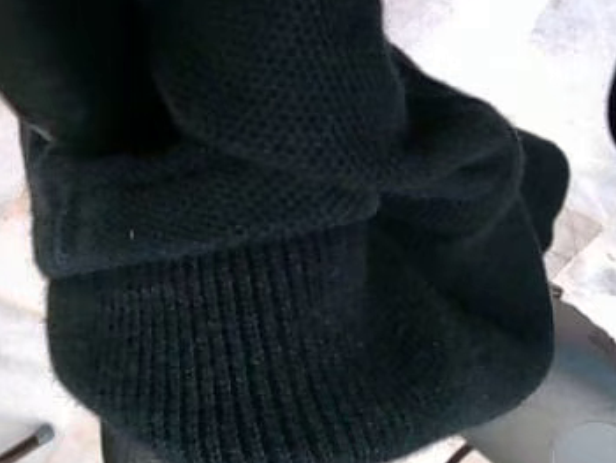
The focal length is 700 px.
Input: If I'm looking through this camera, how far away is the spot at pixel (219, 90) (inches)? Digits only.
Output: 2.6
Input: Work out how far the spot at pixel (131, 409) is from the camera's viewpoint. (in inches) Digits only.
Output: 2.9
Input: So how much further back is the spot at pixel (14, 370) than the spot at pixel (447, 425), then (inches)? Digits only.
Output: 36.8
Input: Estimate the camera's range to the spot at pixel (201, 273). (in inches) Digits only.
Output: 2.9
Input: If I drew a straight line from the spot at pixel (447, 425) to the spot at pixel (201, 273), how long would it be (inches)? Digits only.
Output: 1.4
